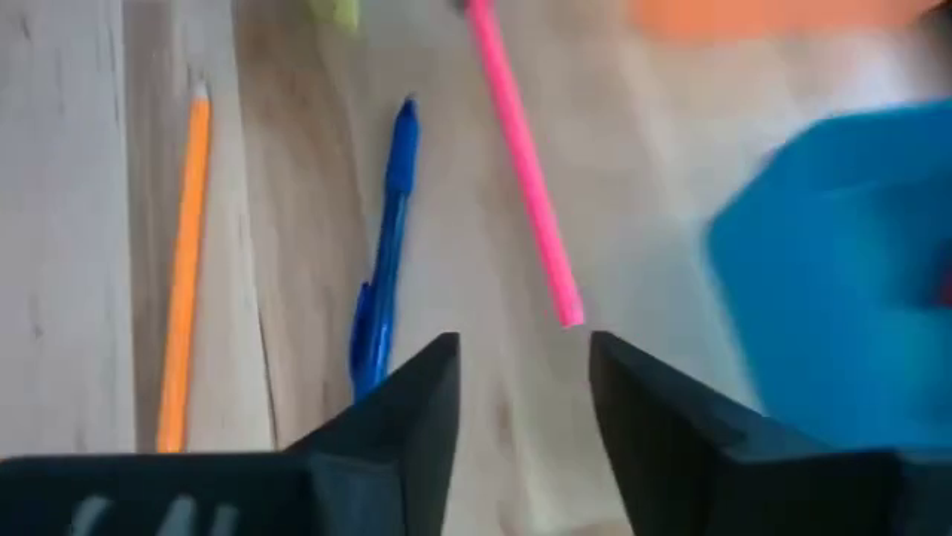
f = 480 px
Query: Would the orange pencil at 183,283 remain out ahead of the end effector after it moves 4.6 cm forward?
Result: yep
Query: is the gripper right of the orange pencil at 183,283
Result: yep
